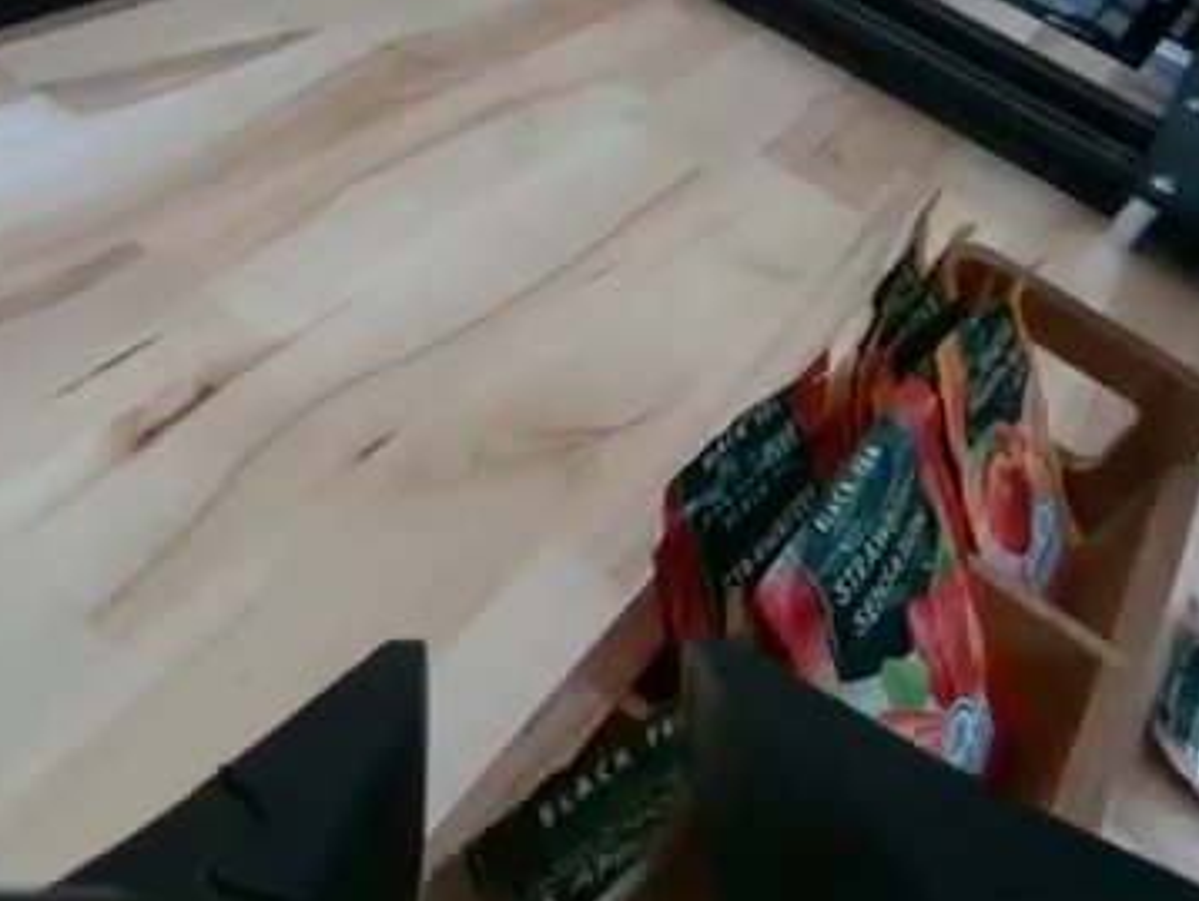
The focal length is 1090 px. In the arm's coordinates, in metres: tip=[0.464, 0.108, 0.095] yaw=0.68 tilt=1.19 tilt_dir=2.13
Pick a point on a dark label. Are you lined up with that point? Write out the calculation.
Dark label: at (567, 855)
Where the gripper would land if lowered vertically: (521, 767)
Offset right in the picture ≈ 0.006 m
Offset up in the picture ≈ -0.009 m
Picture right, in the arm's axes = (cos(yaw), sin(yaw)) = (cos(0.68), sin(0.68)) = (0.778, 0.629)
Picture up, in the arm's axes = (-sin(yaw), cos(yaw)) = (-0.629, 0.778)
Move = offset right × picture right + offset up × picture up = 0.006 × (0.778, 0.629) + (-0.009) × (-0.629, 0.778) = (0.010, -0.003) m
Target = tip + move = (0.464, 0.108) + (0.010, -0.003) = (0.474, 0.105) m
Distance to move = √(0.010² + (-0.003)²) = 0.010 m
Lined up (within 0.02 m)? 0.010 < 0.02, so yes
